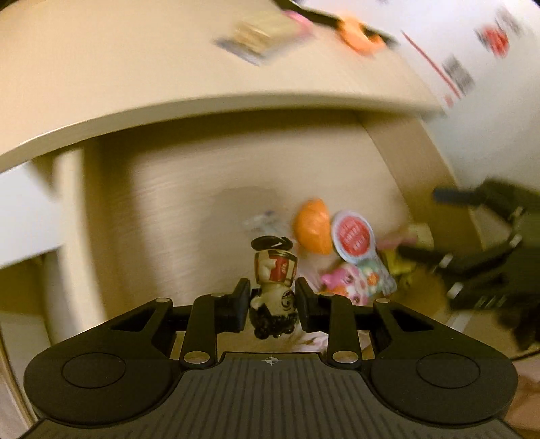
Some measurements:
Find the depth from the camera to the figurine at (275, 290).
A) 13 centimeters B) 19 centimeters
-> A
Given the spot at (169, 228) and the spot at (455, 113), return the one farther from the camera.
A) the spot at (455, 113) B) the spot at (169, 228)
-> A
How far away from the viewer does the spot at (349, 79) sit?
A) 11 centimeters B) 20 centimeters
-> B
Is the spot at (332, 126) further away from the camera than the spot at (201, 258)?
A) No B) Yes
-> B
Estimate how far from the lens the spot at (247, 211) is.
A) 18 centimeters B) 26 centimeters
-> B
